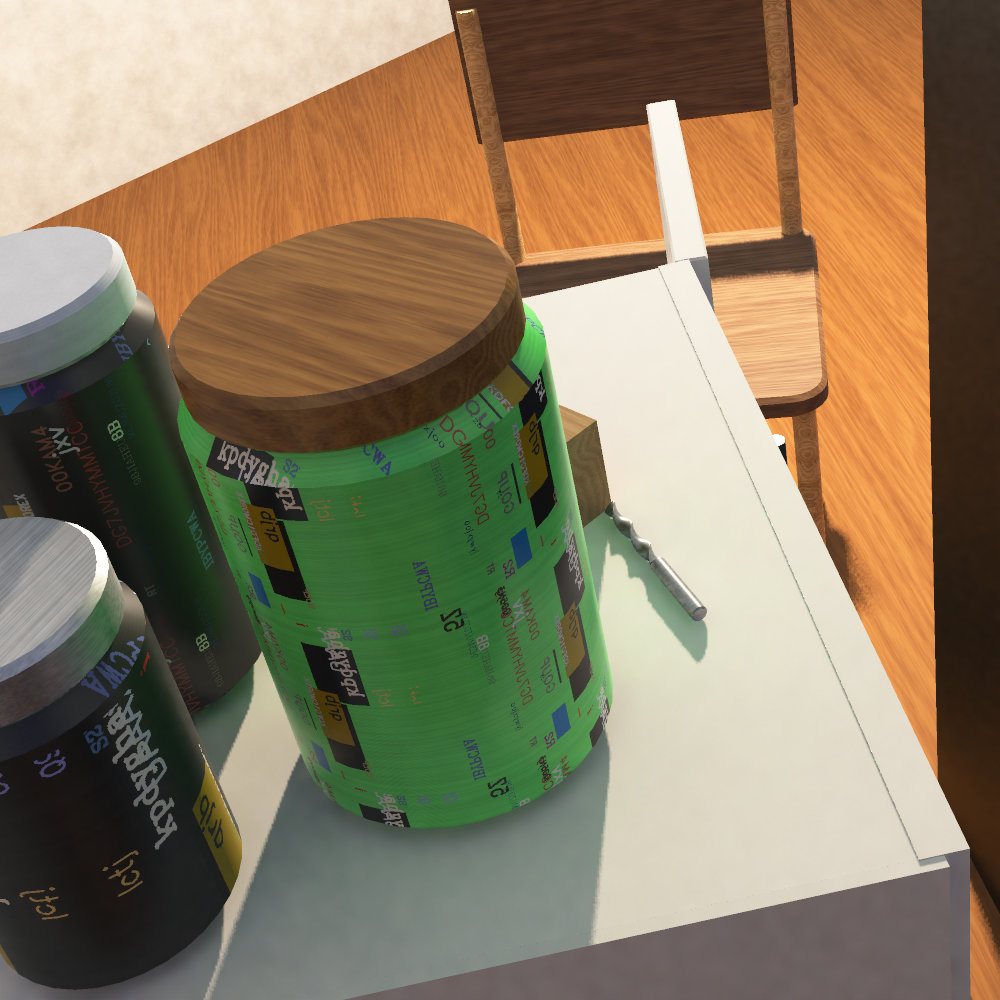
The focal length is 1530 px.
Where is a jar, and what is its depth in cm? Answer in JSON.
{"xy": [399, 515], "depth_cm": 33.5}
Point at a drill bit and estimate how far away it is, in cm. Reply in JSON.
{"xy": [659, 566], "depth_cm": 46.3}
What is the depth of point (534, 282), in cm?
208.3
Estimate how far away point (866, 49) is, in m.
3.617
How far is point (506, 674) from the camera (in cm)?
37.1
